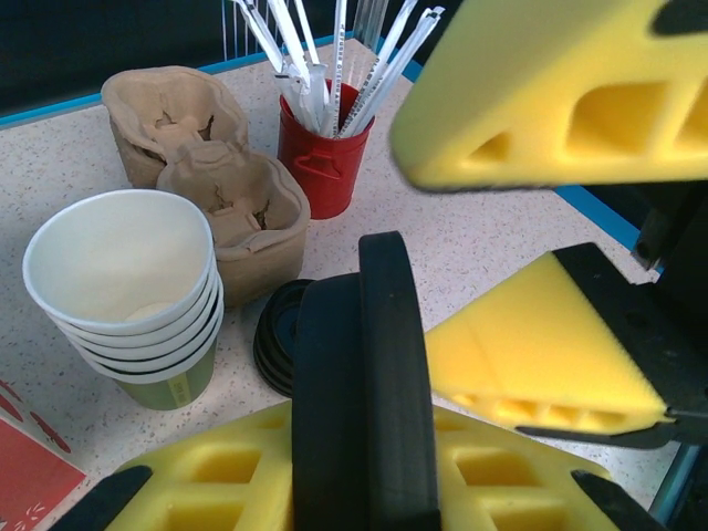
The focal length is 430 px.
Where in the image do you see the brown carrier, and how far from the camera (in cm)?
(210, 188), 35.5 cm

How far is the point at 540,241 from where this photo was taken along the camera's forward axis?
1.773ft

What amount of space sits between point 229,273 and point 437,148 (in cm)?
27.1

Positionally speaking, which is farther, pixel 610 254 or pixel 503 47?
pixel 610 254

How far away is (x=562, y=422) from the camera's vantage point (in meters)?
0.117

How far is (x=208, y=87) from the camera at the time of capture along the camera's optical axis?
1.309 feet

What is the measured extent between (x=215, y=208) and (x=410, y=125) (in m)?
0.328

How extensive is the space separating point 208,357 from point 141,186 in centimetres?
18.1

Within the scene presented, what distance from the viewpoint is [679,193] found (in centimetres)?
11.0

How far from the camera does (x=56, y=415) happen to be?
12.64 inches

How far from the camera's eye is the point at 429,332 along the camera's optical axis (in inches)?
5.02

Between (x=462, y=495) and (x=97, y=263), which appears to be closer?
(x=462, y=495)

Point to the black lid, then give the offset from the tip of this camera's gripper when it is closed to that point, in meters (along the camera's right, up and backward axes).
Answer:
(354, 387), offset (-0.001, 0.015, 0.026)

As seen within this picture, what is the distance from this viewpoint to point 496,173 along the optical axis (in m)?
0.061

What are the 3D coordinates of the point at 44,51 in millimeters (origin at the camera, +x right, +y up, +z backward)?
(-349, 241, -481)

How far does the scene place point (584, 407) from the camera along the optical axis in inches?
4.28

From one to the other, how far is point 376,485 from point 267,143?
1.742 ft

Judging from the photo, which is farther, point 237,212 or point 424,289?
point 424,289

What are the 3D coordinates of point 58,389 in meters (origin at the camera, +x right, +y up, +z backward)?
(-0.230, -0.097, -0.332)
